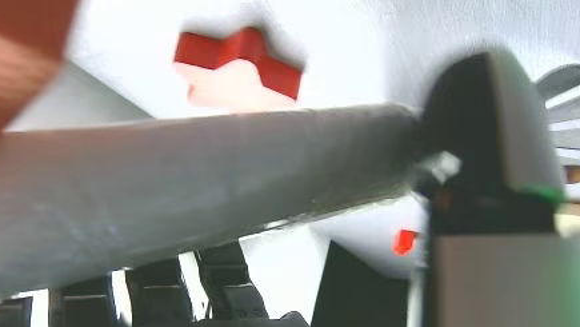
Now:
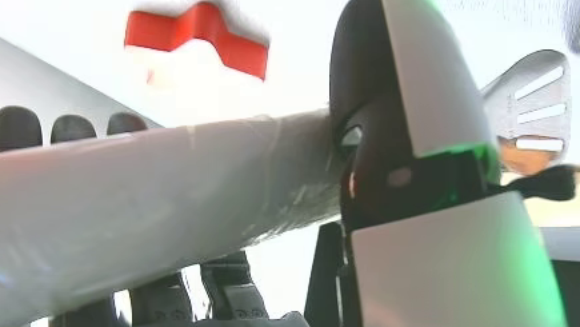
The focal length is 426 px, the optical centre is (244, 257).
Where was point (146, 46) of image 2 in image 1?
[192, 63]
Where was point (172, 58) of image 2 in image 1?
[215, 75]
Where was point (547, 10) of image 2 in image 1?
[560, 48]
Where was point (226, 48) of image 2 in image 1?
[265, 69]
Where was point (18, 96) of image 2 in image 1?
[60, 105]
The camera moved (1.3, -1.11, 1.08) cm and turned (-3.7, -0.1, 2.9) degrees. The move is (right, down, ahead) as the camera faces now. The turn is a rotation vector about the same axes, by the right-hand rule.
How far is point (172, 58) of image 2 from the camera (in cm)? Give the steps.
Same point in image 1: (215, 75)
Lens distortion: small
Corrected for the turn = (215, 75) rotated by (3.7, 0.1, -2.9) degrees = (205, 43)
Parallax in x = 205 - 172 = 33 px
Pixels from centre = 205 - 244 = -39 px
Depth = (focal length * move right - pixels from centre * move ahead) / parallax = (426 * 1.3 - (-39) * 1.08) / 33 = (553.8 - (-42.12)) / 33 = 595.92 / 33 = 18.1 cm
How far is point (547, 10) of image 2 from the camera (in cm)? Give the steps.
Same point in image 1: (560, 48)
Lens distortion: too large to triangulate
Estimated depth: about 13.9 cm
